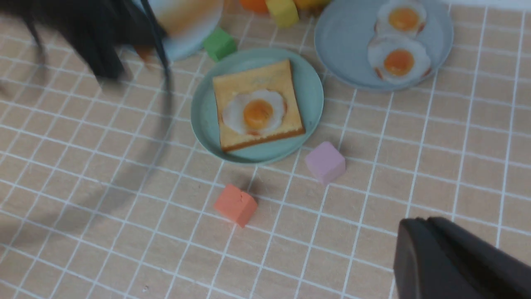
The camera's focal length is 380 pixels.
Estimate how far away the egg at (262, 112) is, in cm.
52.5
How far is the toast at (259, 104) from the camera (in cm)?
52.4
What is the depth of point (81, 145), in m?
0.560
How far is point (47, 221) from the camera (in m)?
0.515
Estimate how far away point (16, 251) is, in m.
0.503
